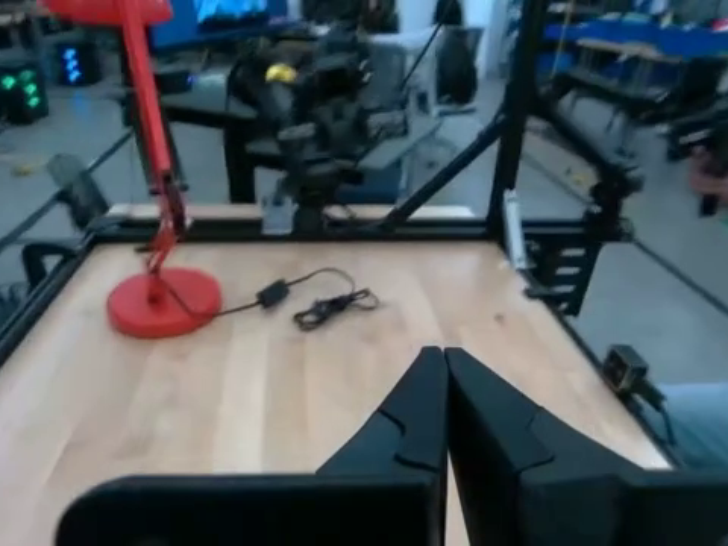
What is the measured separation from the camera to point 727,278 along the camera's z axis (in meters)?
2.735

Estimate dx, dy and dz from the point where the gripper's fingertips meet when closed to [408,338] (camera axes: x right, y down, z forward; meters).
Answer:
(0.045, 0.069, 0.553)

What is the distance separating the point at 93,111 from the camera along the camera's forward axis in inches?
206.22

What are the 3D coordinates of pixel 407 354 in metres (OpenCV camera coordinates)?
(0.056, 0.105, 0.632)

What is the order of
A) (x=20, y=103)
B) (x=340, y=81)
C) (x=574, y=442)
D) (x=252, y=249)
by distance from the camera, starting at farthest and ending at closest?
1. (x=20, y=103)
2. (x=252, y=249)
3. (x=340, y=81)
4. (x=574, y=442)

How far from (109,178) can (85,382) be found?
11.239 ft

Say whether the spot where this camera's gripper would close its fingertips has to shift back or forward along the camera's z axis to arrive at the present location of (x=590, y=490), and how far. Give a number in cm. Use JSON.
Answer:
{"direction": "back", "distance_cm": 6.8}

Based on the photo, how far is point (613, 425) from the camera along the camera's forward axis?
53.2 centimetres

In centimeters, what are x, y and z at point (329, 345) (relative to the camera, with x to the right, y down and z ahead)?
(-4.3, 9.4, 64.2)

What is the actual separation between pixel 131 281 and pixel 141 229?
22.3 cm

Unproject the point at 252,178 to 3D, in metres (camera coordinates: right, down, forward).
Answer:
(-0.282, -0.241, 1.269)

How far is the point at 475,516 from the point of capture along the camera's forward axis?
7.9 centimetres

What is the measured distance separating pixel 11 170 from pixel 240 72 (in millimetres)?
3627

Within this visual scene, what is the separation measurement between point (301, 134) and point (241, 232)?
0.295 m

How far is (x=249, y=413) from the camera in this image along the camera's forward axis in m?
0.533

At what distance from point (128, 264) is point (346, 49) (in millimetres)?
474

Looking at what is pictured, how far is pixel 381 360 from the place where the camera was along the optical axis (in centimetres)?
62.0

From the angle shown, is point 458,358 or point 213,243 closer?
point 458,358

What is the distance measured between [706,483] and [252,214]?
983mm

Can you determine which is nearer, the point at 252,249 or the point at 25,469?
the point at 25,469

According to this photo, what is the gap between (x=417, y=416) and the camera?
0.072 meters

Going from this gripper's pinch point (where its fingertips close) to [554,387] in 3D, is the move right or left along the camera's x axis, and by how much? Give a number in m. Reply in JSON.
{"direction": "right", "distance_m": 0.216}

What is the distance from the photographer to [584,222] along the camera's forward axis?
3.277 ft

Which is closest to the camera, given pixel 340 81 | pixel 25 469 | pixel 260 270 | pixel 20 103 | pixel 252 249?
pixel 25 469

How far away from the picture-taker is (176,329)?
0.641m

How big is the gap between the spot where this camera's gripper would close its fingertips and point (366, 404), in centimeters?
46.2

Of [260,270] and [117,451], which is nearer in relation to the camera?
[117,451]
